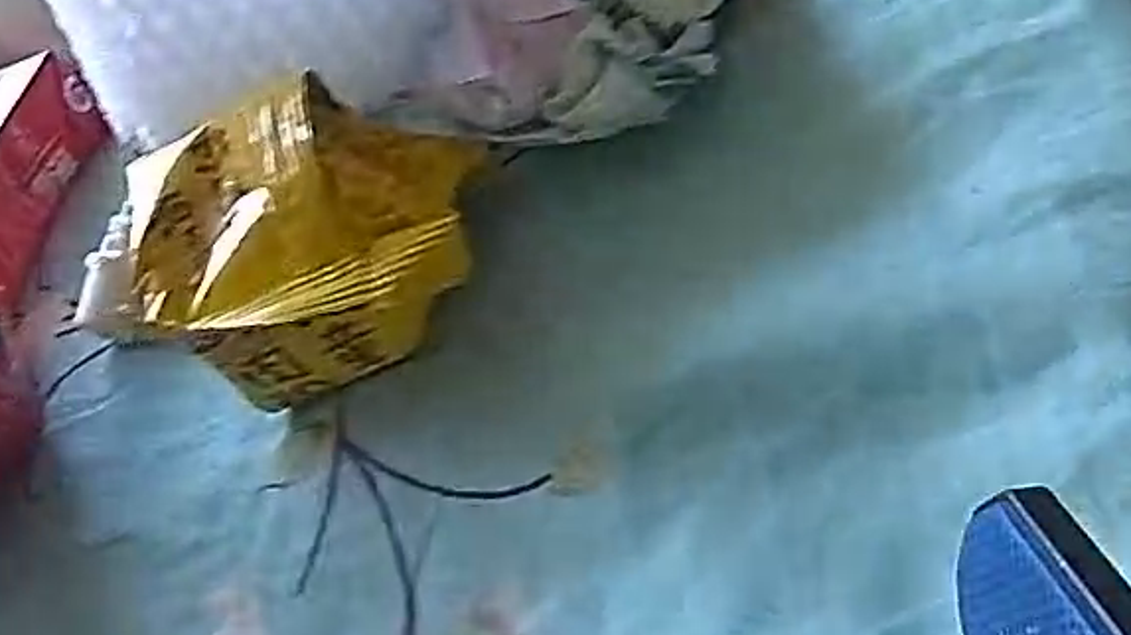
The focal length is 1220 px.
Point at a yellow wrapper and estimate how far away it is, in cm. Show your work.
Position in the image: (299, 243)
Edges: (234, 382), (343, 109)
Apparent span = sqrt((343 - 234)^2 + (382 - 109)^2) = 294 px
Actual span ≈ 5.2 cm
Depth = focal length * actual span / apparent span = 1220 * 5.2 / 294 = 21.6 cm
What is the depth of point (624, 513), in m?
0.172
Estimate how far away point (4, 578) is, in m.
0.224
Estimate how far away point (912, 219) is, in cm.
18.1
